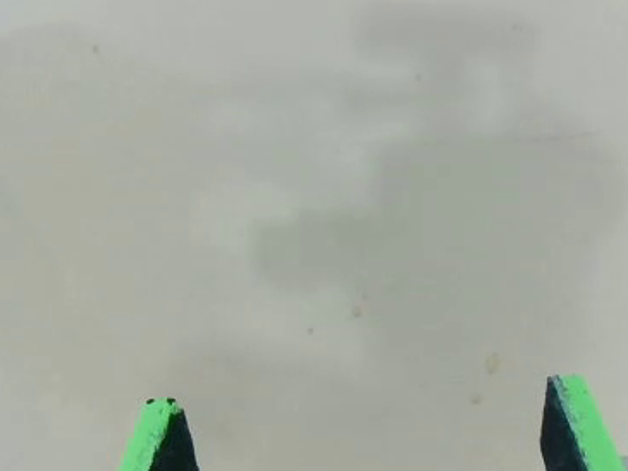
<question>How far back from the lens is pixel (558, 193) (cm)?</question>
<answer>29.6 centimetres or so.</answer>
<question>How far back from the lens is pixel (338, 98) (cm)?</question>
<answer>30.0 centimetres or so.</answer>
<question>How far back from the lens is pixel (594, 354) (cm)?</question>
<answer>31.0 centimetres or so.</answer>
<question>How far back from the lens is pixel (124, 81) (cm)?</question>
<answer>30.9 centimetres or so.</answer>
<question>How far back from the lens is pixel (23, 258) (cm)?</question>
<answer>33.5 centimetres or so.</answer>
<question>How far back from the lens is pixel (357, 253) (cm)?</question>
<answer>31.3 centimetres or so.</answer>
